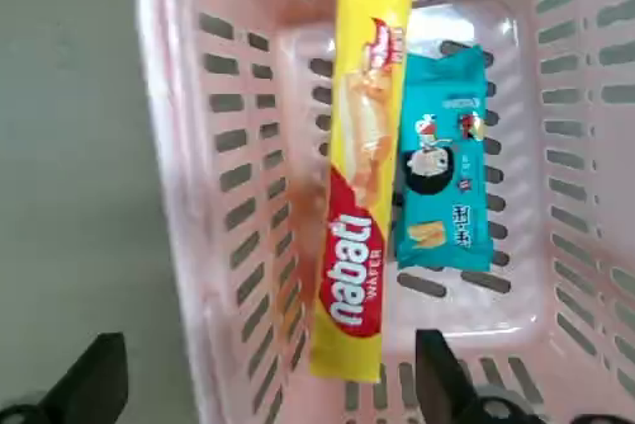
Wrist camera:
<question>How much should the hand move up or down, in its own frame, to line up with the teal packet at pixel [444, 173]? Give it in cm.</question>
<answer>Up: 3.4 cm</answer>
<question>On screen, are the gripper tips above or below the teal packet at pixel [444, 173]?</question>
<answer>Below</answer>
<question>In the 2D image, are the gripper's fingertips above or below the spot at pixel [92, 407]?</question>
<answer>Above</answer>
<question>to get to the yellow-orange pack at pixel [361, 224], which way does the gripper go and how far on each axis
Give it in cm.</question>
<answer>Right: 3.6 cm; up: 1.8 cm; forward: 7.2 cm</answer>
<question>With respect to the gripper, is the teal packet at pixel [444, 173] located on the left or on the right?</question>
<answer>Right</answer>
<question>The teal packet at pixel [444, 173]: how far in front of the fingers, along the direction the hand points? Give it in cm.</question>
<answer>12.7 cm</answer>
